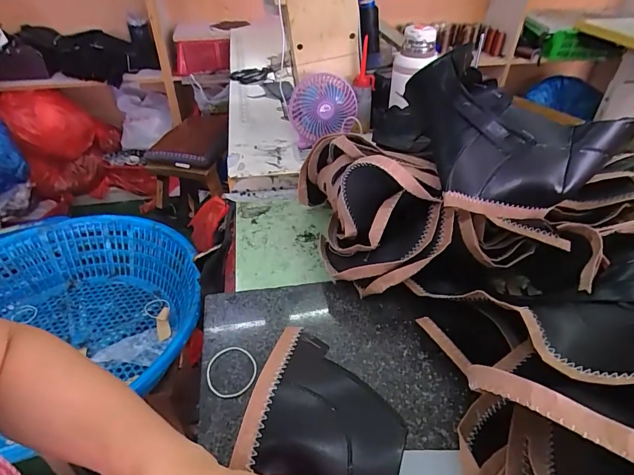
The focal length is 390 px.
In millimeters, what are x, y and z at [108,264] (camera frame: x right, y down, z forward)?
(-477, 62, 890)

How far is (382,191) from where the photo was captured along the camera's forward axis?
515 mm

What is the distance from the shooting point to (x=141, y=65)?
4.628 feet

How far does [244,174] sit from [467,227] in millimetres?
396

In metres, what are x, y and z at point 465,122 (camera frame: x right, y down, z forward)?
(0.166, -0.128, 0.435)

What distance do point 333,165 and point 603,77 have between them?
1.729 metres

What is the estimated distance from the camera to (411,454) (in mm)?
316

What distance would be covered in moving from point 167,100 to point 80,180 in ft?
1.596

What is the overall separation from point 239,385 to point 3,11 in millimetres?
1592

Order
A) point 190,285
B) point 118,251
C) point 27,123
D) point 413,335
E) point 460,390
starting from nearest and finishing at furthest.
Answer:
point 460,390
point 413,335
point 190,285
point 118,251
point 27,123

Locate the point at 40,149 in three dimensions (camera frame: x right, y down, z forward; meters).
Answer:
(-0.982, -0.313, 1.387)

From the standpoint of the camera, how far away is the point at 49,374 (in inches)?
11.05

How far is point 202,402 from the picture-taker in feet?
1.239

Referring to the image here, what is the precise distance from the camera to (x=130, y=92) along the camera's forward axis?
152.3cm

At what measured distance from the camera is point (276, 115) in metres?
0.869

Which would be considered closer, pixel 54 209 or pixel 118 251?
pixel 118 251

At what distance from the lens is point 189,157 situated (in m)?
1.197

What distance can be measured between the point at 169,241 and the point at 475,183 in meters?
0.642

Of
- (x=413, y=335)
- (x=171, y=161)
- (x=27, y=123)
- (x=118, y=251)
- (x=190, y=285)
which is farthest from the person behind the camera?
(x=27, y=123)

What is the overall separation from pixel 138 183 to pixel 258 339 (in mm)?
1470

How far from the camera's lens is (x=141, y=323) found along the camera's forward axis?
81.3 centimetres

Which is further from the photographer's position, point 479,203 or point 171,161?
point 171,161
